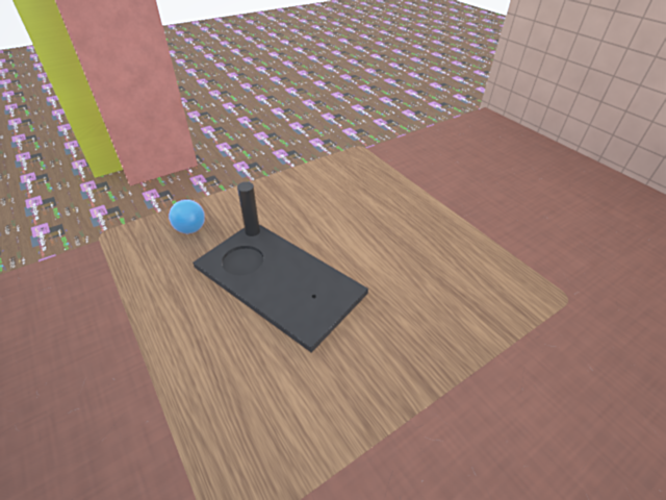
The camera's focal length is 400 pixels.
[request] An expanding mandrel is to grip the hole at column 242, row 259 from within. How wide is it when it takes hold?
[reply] Approx. 4.9 cm
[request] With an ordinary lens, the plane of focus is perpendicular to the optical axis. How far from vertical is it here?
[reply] Approx. 44 degrees
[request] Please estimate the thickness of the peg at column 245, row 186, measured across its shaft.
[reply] Approx. 1.9 cm
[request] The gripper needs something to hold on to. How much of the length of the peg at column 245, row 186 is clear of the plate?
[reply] Approx. 7.0 cm
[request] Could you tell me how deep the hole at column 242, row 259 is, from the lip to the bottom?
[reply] Approx. 0.5 cm
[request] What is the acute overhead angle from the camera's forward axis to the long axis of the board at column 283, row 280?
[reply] Approx. 53 degrees
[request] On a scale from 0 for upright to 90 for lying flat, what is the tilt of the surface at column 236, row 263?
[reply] Approx. 90 degrees
